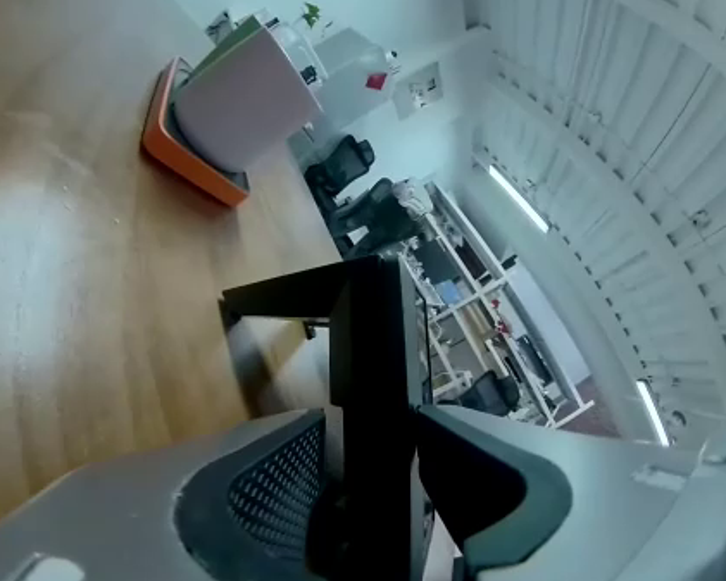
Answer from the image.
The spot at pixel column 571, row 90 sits 1.46 metres from the camera.
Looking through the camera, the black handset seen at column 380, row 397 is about 0.09 metres away.
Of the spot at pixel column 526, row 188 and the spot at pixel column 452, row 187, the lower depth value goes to the spot at pixel column 526, row 188.
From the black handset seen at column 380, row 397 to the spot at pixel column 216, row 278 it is 0.11 metres.
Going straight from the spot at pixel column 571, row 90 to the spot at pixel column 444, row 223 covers 2.29 metres.
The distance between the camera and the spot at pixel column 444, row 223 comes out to 3.58 metres.
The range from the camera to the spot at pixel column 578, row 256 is 2.76 metres.
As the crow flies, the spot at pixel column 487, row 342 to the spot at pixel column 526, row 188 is 2.13 metres.
